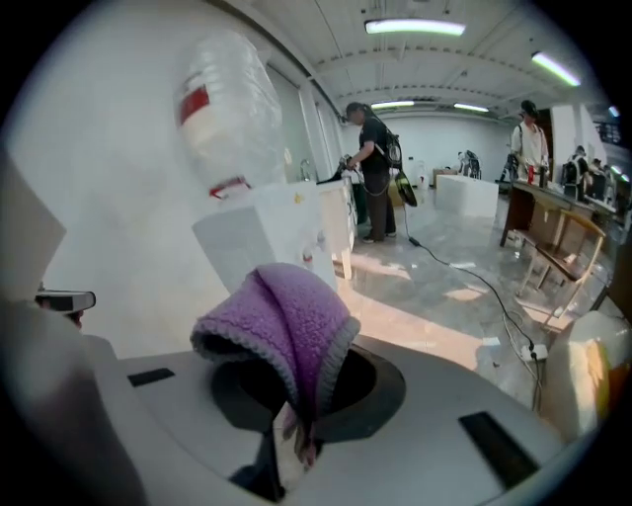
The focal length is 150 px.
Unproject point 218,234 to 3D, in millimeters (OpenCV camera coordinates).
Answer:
(-218, -42, 301)

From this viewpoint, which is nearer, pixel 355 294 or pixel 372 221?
pixel 355 294

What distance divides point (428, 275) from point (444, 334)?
0.545 meters

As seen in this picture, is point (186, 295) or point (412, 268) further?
point (412, 268)

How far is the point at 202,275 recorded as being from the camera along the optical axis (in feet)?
1.928

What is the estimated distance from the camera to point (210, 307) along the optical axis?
60.8 centimetres

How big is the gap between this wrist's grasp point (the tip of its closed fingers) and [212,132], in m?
0.369

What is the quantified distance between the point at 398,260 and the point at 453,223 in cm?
135.0

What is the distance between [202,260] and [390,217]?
72.44 inches

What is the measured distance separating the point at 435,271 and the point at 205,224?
4.962 feet

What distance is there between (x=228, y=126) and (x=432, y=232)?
7.105 ft

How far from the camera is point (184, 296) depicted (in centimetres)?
49.7

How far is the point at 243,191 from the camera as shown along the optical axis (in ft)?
1.012

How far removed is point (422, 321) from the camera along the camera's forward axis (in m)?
0.754

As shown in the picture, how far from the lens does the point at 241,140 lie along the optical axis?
252mm

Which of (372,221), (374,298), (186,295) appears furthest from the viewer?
(372,221)

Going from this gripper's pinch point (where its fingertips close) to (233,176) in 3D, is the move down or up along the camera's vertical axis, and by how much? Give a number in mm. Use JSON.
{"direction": "up", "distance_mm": 220}

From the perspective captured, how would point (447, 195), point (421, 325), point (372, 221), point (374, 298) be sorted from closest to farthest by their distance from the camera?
point (421, 325) < point (374, 298) < point (372, 221) < point (447, 195)

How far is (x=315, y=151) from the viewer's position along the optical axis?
2.304 metres

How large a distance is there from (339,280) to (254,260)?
1.051 meters

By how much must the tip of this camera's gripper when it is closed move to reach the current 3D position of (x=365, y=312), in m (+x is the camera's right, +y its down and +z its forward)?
(0.343, 0.344, 0.821)

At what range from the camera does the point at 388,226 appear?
171.7 cm

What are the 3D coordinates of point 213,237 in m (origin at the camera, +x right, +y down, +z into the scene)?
(-0.242, -0.037, 0.315)

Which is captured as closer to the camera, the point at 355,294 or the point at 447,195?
the point at 355,294

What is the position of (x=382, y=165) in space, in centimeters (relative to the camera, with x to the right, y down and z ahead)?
(63.0, -82.2, 121.2)

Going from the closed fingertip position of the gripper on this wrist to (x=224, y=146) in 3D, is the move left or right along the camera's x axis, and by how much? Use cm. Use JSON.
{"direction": "left", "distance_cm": 17.6}

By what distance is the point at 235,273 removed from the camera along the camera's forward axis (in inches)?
14.39
